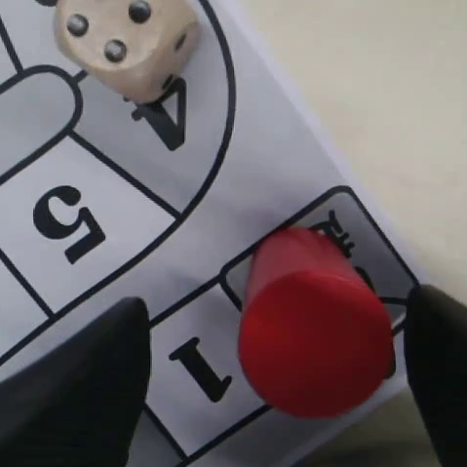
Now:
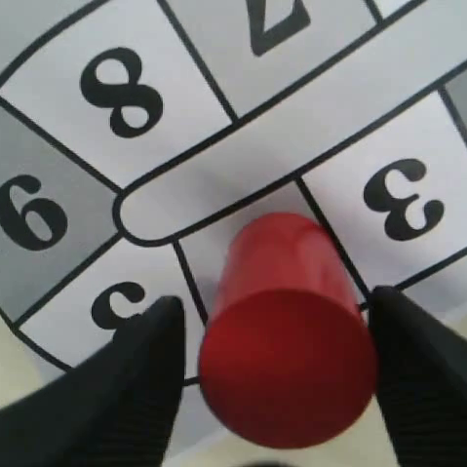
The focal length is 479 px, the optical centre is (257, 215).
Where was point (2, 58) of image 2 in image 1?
out of view
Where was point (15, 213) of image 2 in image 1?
out of view
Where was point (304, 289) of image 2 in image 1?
moved
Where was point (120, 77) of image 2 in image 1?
out of view
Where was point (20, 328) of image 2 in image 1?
out of view
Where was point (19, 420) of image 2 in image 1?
on the gripper
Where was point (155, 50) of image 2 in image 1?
out of view
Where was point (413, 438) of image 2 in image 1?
on the gripper
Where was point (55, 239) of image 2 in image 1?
out of view
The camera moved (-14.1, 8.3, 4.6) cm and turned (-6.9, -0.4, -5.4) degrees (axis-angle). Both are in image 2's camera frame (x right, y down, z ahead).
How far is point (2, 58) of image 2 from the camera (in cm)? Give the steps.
Match in image 1: out of view, so can't triangulate
Depth by eye: about 13.2 cm
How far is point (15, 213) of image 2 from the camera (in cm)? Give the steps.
Match in image 1: out of view, so can't triangulate
Depth by eye: about 14.2 cm
